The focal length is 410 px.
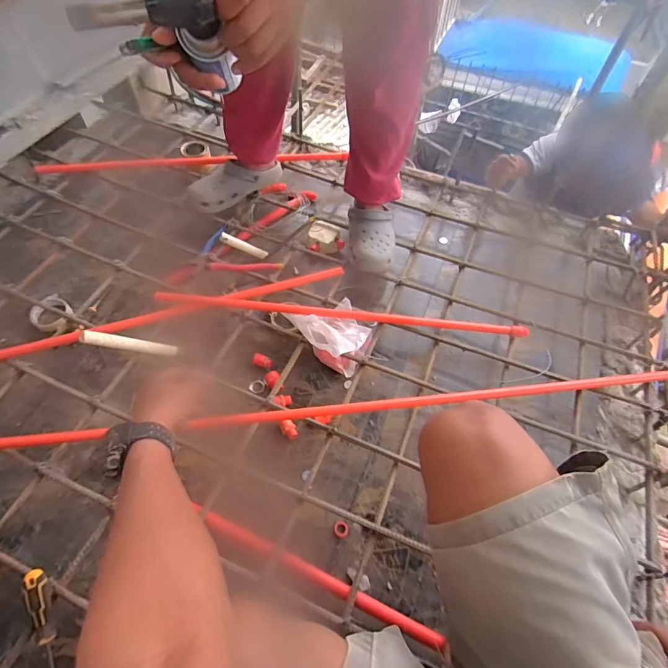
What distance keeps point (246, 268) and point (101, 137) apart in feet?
2.583

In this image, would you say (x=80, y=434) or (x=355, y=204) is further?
(x=355, y=204)

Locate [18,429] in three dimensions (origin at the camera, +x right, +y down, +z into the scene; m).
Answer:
(-0.671, 0.202, 0.867)

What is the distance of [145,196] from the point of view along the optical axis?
1.225 metres

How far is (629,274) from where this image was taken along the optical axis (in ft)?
3.865

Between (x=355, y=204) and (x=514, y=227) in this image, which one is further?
(x=514, y=227)

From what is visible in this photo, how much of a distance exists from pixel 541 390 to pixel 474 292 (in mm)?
420

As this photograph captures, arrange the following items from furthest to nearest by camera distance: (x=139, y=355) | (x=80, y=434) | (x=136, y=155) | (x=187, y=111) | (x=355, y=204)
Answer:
(x=187, y=111) → (x=136, y=155) → (x=355, y=204) → (x=139, y=355) → (x=80, y=434)

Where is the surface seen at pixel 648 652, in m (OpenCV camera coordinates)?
(0.347, 0.352, 0.450)

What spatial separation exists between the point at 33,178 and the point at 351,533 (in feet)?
4.337

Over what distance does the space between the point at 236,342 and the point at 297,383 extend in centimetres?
18.8

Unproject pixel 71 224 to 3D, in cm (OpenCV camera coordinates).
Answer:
(-78.7, -33.0, 122.2)

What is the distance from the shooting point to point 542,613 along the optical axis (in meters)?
0.393

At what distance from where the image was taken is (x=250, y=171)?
114.7 cm

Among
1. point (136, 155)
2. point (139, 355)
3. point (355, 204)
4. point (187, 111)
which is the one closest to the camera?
point (139, 355)

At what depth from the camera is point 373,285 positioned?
3.738ft

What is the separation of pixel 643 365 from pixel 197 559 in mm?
1114

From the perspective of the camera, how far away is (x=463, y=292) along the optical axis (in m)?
1.261

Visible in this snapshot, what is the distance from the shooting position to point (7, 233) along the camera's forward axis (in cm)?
108.2

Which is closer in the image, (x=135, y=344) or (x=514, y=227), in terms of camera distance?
(x=135, y=344)

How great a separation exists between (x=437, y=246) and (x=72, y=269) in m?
1.048

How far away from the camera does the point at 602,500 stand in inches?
17.21

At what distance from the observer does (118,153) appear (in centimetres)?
130.6
